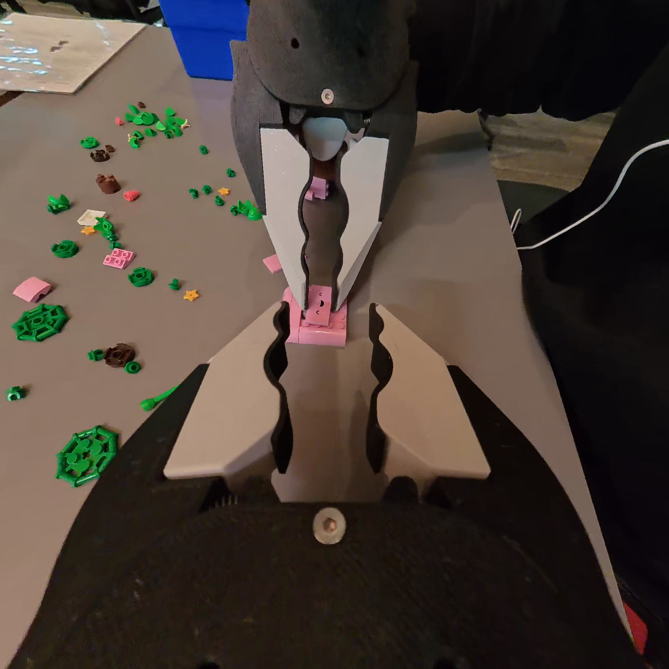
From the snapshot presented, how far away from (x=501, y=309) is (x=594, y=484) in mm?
124

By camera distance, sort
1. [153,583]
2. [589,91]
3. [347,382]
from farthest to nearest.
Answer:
[589,91] → [347,382] → [153,583]

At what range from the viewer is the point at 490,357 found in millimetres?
199

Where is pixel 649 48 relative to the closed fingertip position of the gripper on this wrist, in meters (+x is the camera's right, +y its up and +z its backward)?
(0.240, 0.203, -0.062)

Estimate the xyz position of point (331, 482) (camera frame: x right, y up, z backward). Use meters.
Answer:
(-0.001, -0.081, -0.153)

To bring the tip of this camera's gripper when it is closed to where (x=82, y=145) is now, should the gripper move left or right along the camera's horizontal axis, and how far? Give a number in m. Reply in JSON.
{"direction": "left", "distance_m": 0.265}

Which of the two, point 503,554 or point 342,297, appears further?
point 342,297

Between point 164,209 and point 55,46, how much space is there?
0.447 meters

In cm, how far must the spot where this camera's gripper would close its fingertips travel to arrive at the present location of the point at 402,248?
13.0

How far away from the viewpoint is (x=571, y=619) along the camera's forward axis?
0.041 m

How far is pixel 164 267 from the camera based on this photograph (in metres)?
0.222

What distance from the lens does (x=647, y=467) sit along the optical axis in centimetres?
14.6

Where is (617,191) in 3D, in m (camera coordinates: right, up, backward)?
(0.195, 0.098, -0.193)

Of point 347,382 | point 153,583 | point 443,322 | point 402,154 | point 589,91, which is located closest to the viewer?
point 153,583

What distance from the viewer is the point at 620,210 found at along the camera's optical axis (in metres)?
0.190

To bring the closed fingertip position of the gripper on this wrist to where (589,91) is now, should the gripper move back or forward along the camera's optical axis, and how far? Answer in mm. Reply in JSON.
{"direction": "forward", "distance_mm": 96}

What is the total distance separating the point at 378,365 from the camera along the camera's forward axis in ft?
0.357

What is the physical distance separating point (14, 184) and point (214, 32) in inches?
11.75

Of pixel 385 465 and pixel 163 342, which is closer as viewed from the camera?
pixel 385 465

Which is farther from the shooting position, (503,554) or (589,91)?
(589,91)

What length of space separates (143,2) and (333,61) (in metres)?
2.470

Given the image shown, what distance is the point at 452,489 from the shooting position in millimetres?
60

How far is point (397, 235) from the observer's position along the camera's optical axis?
25.7 cm

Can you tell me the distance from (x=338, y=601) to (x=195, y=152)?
0.387 metres

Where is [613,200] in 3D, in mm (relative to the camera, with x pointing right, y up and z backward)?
(194, 94, -196)

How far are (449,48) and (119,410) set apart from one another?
0.351 m

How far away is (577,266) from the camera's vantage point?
0.210m
